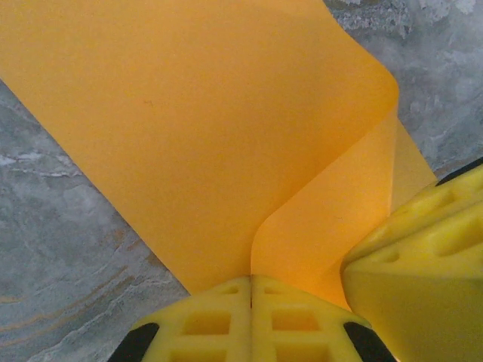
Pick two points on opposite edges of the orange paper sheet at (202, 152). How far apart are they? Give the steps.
Actual size ≈ 12.1 cm
Endpoints: (67, 152), (418, 152)
Apparent size = 418 − 67 = 351 px
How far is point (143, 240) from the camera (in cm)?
8.7
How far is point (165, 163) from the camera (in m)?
0.088
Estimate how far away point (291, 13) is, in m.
0.100
